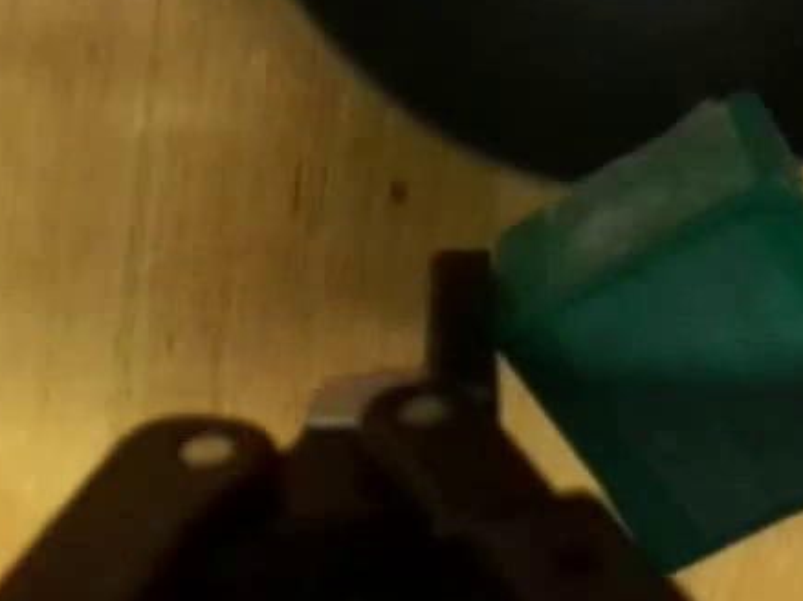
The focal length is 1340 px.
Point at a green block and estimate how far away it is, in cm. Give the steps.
Pixel: (695, 336)
Endpoints: (601, 171), (794, 510)
Apparent size = √((794 − 601)² + (510 − 171)²) = 390 px
Actual size ≈ 4.7 cm
Distance from the camera = focal length × actual size / apparent size = 1340 × 4.7 / 390 = 16.1 cm
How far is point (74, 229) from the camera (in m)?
0.33
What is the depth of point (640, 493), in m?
0.16
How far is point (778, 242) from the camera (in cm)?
14.7
